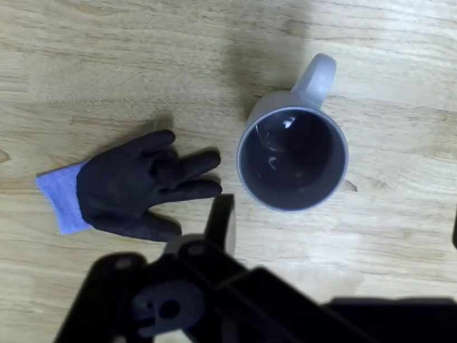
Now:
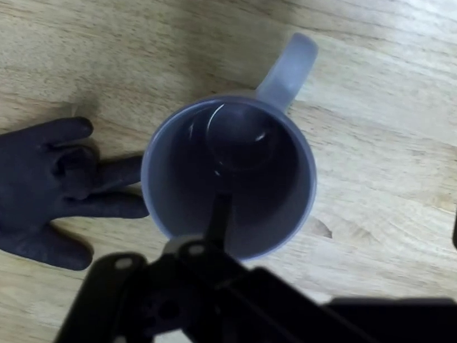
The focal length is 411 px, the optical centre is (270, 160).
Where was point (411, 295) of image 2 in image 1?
[423, 226]
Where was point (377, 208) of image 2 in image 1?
[388, 164]
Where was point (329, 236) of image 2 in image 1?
[355, 190]
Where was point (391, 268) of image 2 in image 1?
[405, 207]
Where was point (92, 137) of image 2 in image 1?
[173, 143]
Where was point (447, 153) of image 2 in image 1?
[435, 116]
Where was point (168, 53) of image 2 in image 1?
[219, 72]
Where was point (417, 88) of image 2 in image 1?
[407, 71]
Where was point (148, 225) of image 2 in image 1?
hidden
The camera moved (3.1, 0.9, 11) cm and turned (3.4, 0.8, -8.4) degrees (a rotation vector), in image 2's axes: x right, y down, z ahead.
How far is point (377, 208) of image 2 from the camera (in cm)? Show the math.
In image 1: (388, 164)
Lens distortion: small
Corrected for the turn = (388, 164) rotated by (-3.4, -0.8, 8.4) degrees = (379, 205)
Disparity in y = 205 - 208 = -3 px, too small to triangulate
Estimated depth ~ 33.8 cm
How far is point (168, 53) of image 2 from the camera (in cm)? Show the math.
In image 1: (219, 72)
Lens distortion: small
Corrected for the turn = (219, 72) rotated by (-3.4, -0.8, 8.4) degrees = (225, 90)
Disparity in x = 225 - 168 = 57 px
Pixels from centre = 225 - 270 = -45 px
Depth = (focal length * move right - pixels from centre * move ahead) / disparity = (411 * 3.1 - (-45) * 11) / 57 = (1274.1 - (-495)) / 57 = 1769.1 / 57 = 31.0 cm
